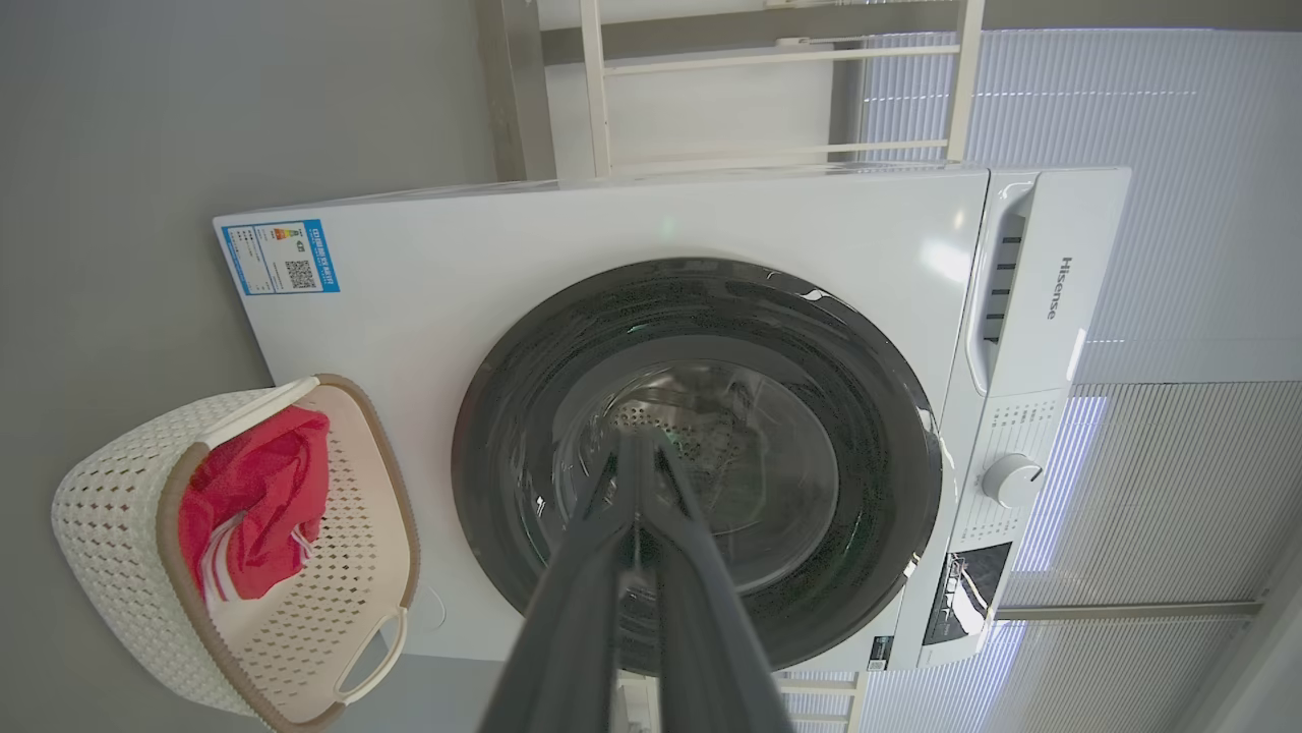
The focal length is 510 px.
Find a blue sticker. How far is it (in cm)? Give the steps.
Position in the image: (278, 250)
Edges: (278, 222), (283, 293)
Size in pixels = √((283 - 278)² + (293 - 222)²) = 71 px
Physical size ≈ 6.3 cm
Distance = focal length · physical size / size in pixels = 510 · 6.3 / 71 = 45.3 cm
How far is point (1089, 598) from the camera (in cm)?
135.3
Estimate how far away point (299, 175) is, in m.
0.513
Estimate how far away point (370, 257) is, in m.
0.440
